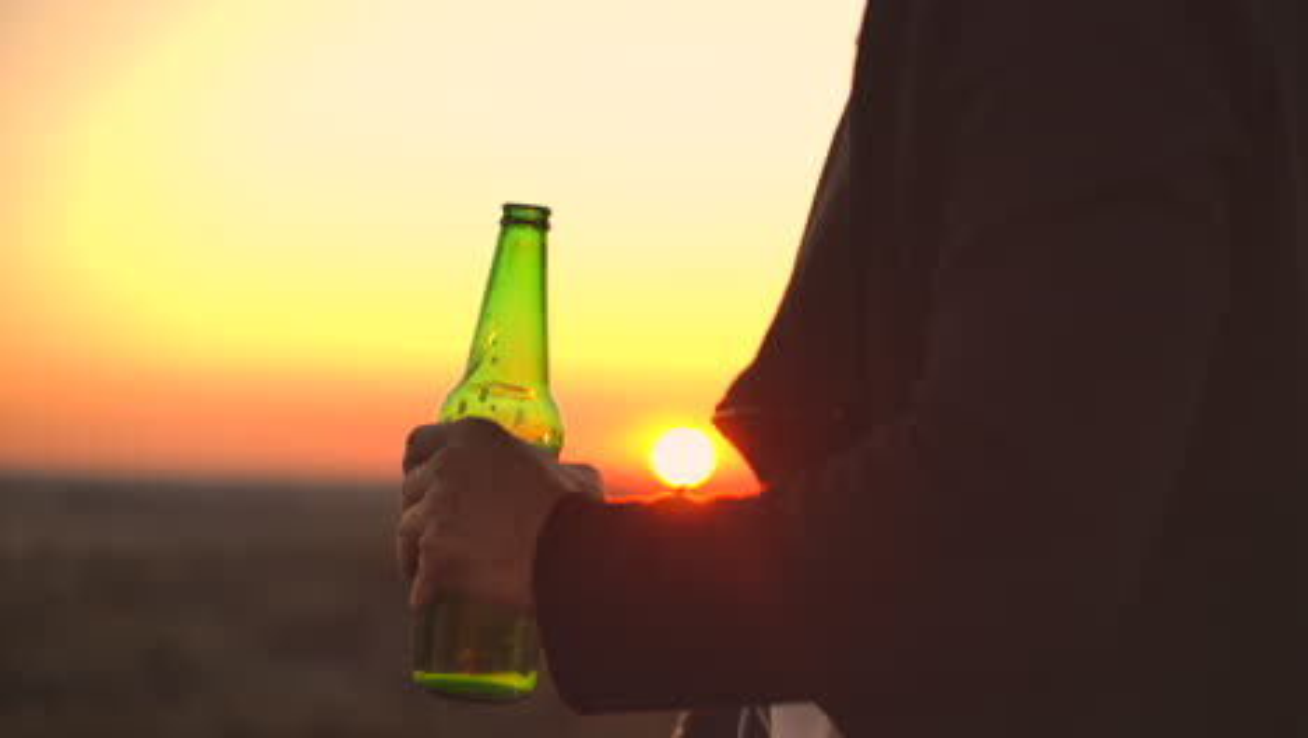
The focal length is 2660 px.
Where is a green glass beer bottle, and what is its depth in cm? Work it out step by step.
Location: (532, 417)
Opposite edges: (470, 697), (526, 205)
Size in the image = √((526 − 470)² + (697 − 205)²) = 495 px
Physical size ≈ 23.3 cm
Distance from the camera = focal length × physical size ÷ size in the image = 2660 × 23.3 ÷ 495 = 125.2 cm
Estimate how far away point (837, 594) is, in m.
0.804
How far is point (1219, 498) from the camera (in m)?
0.834
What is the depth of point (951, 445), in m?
0.783
